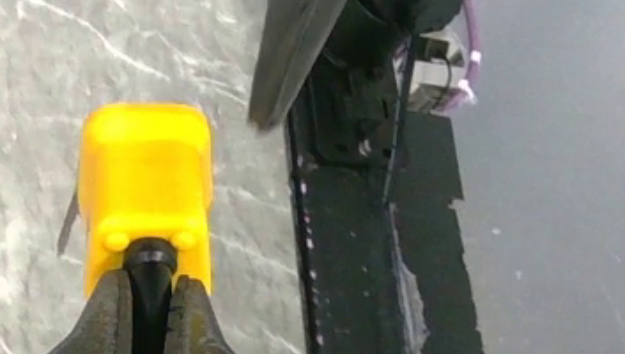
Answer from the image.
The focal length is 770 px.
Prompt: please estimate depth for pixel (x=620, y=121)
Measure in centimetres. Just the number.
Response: 66.5

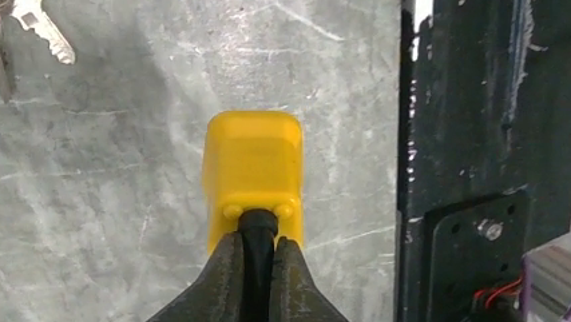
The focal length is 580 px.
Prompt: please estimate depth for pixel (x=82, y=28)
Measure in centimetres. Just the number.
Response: 20.7

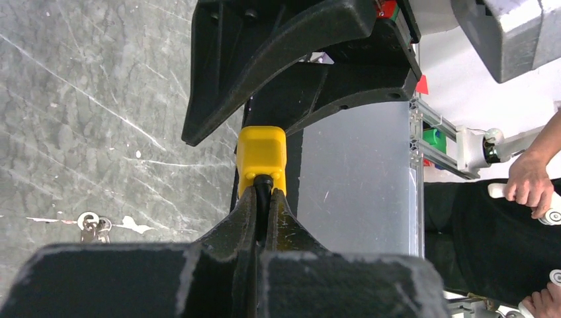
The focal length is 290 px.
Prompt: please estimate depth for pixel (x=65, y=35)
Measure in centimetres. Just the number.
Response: 31.0

